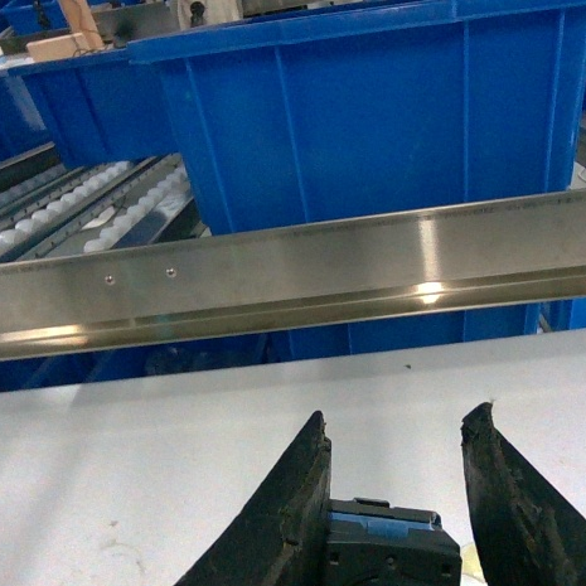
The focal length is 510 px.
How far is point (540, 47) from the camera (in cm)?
35.9
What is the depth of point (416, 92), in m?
0.375
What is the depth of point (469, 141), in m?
0.396
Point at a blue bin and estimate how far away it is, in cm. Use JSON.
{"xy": [100, 103], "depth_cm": 84.3}
